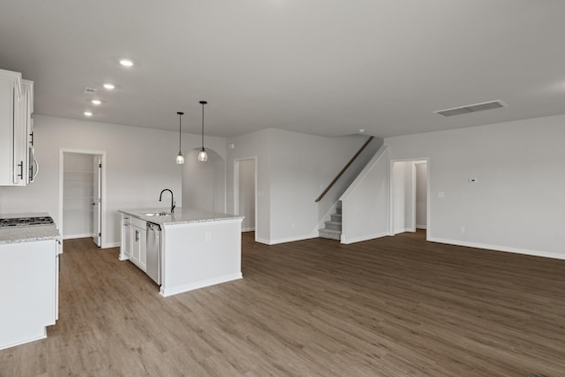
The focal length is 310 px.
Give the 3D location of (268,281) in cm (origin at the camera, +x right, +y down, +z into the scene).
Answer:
(-20, 126, 424)

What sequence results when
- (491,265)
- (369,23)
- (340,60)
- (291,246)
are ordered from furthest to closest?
(291,246) → (491,265) → (340,60) → (369,23)

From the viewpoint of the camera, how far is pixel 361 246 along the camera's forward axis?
675 centimetres

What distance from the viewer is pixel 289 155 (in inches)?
274

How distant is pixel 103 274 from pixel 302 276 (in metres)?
2.87

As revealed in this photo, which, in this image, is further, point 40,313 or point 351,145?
point 351,145

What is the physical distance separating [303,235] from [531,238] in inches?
172

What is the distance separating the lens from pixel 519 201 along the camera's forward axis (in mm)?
6062

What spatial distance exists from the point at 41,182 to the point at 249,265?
13.3ft

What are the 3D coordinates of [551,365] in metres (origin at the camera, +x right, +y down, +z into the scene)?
(1.97, 1.30, 2.36)

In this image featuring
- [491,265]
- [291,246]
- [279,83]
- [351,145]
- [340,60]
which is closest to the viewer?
[340,60]

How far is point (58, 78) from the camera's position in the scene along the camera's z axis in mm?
3539

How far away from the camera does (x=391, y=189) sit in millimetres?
8167

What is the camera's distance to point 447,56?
2990 millimetres

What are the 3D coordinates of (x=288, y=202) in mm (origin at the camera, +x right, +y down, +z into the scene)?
(139, 311, 6967)

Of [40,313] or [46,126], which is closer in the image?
[40,313]

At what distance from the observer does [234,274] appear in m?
4.30

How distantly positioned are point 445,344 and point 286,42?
286cm

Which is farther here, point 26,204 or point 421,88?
point 26,204

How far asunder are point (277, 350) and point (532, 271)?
454cm

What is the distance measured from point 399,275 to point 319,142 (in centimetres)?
394

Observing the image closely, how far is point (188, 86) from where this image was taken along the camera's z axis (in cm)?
379

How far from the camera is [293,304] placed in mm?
3420
